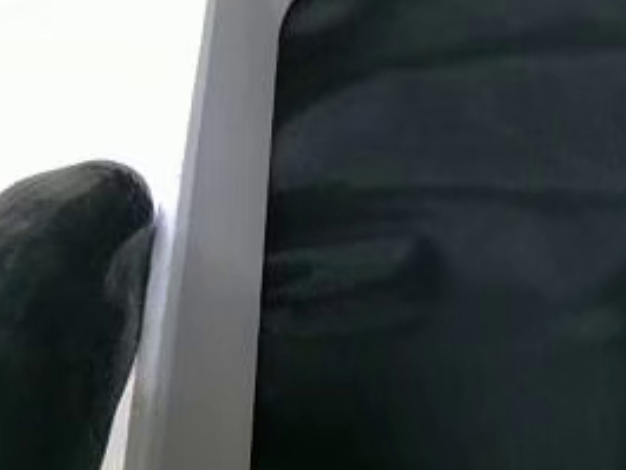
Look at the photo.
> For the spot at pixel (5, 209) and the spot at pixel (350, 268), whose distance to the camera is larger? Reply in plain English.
The spot at pixel (350, 268), I'd say.
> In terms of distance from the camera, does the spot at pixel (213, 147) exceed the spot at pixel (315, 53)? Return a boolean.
False
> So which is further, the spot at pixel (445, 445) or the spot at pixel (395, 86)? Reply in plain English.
It would be the spot at pixel (395, 86).
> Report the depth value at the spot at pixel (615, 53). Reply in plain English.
Looks like 16.4 centimeters.
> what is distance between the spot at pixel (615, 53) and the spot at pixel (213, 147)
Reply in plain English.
About 8.3 centimeters.
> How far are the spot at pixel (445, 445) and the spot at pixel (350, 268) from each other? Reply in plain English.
About 3.2 centimeters.
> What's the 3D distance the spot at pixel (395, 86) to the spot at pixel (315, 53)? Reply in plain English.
The distance is about 1.8 centimeters.
